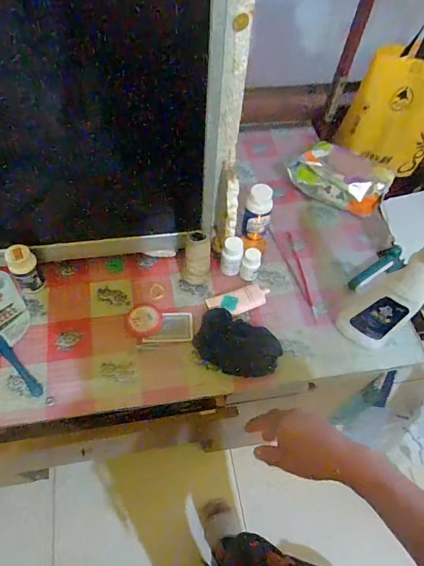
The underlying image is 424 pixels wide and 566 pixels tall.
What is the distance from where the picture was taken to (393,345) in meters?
0.651

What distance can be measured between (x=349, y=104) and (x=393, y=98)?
0.096 m

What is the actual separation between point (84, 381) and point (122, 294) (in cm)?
17.4

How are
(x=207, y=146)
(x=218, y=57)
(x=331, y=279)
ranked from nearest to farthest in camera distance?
(x=218, y=57) < (x=207, y=146) < (x=331, y=279)

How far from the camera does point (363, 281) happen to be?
74.2 centimetres

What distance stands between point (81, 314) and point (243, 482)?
0.928 meters

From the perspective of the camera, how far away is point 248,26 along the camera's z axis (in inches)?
20.26

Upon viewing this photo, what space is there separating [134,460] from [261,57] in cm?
127.9

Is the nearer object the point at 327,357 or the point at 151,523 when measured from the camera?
the point at 327,357

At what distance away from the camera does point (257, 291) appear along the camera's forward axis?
26.84 inches

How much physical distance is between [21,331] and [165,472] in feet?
2.853

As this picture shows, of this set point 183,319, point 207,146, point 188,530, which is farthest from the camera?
point 188,530

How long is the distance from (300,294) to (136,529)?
3.350 feet

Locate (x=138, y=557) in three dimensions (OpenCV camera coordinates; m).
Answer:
(-0.242, 0.909, 1.133)

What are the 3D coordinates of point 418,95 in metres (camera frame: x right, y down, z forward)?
(0.475, -0.421, 0.960)

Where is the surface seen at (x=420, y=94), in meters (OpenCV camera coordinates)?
(0.479, -0.425, 0.960)

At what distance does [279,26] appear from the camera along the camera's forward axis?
982 mm

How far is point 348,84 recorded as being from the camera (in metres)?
0.949

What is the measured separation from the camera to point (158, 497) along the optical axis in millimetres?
1218

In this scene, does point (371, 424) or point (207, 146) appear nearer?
point (207, 146)

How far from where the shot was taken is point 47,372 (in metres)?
0.588

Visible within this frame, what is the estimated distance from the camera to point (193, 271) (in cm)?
67.2
